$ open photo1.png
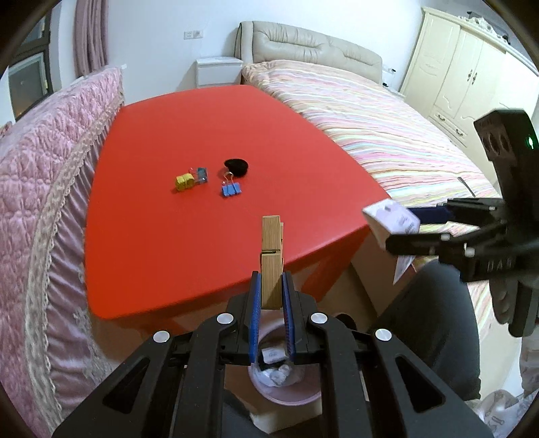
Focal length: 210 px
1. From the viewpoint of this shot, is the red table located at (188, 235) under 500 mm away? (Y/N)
Y
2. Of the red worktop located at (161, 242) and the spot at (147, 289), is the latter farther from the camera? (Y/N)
N
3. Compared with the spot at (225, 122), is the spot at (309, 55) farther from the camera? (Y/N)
Y
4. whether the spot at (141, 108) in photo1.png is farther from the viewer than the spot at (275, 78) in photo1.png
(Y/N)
N
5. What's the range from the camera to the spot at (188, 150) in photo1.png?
356 mm
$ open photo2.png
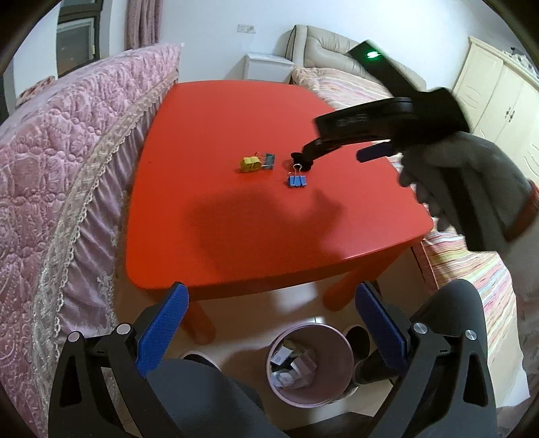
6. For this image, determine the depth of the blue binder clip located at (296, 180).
300 mm
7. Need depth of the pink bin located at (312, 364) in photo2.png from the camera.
511 mm
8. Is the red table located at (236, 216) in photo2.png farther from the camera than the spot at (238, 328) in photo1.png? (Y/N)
Y
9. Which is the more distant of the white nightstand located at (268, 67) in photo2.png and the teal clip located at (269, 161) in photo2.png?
The white nightstand
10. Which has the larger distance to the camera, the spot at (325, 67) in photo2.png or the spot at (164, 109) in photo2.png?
The spot at (325, 67) in photo2.png
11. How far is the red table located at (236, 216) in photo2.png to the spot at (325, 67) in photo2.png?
1678 mm
